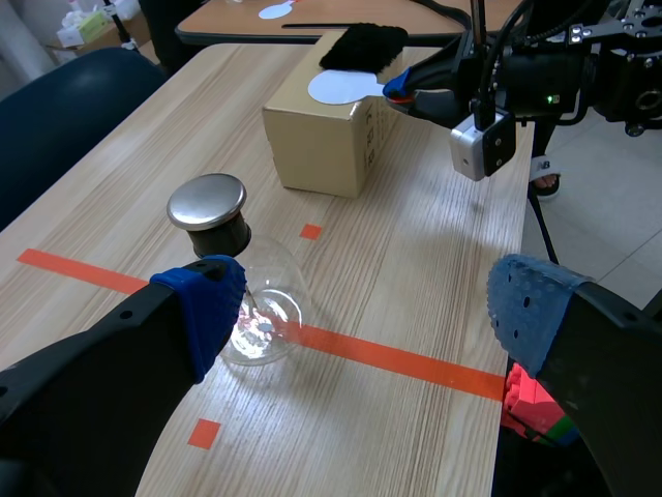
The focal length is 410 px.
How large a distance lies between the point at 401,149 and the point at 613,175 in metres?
1.254

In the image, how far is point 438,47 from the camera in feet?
2.176

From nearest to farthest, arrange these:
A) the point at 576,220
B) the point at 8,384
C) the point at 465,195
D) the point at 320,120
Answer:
the point at 8,384 < the point at 320,120 < the point at 465,195 < the point at 576,220

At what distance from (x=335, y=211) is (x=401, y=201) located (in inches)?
2.86

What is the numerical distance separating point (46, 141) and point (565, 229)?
4.369 feet

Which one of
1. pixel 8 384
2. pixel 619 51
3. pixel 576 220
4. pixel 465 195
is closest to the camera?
pixel 8 384

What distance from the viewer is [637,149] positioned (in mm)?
1440

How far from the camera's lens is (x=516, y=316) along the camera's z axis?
4.30 inches

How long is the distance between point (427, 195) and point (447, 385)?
0.212 metres

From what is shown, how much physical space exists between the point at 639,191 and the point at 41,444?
5.447 ft

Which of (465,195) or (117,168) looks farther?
(117,168)

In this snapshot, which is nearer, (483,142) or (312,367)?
(483,142)

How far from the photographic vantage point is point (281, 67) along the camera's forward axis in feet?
2.206

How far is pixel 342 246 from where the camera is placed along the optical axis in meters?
0.414

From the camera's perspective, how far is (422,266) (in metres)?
0.384

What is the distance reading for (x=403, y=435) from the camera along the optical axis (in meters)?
0.294

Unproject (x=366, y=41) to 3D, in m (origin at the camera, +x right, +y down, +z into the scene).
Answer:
(0.036, -0.235, 0.441)

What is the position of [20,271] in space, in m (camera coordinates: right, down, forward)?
(-0.355, 0.017, 0.455)

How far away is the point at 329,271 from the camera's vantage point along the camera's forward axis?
0.396m

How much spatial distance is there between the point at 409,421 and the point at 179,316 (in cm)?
24.7

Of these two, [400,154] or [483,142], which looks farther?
[400,154]

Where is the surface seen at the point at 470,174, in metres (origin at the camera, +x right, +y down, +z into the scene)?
(0.107, -0.065, 0.320)

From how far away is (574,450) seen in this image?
0.296 metres
